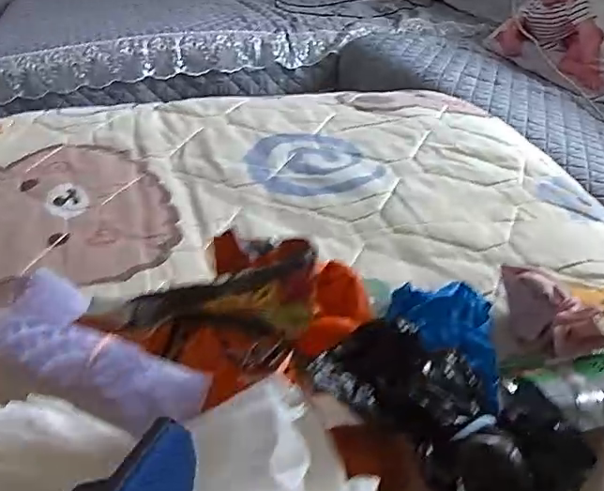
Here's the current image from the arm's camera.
> distance from the spot at (462, 451) to the spot at (99, 192)? Answer in centimetres. Answer in JSON.
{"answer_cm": 34.5}
> distance from camera to the spot at (366, 66)? Answer in centimetres. Answer in JSON.
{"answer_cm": 130.2}
> How far from the camera would you say the spot at (25, 335) is? Answer in centimetres. Answer in JSON.
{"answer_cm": 27.7}
> Give the depth of the spot at (243, 286) relative to the camera. Answer in centimetres. Answer in JSON.
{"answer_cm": 19.1}
> Is the spot at (99, 192) nearer the camera than the spot at (575, 404) is? Answer in JSON.
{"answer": false}
> Compared with the spot at (107, 63), is the spot at (462, 451) farther from the camera? Answer in JSON.
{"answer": false}
> How far are the spot at (243, 286) and the spot at (575, 404) from each other? Answer in centimetres. Answer in JSON.
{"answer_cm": 16.2}
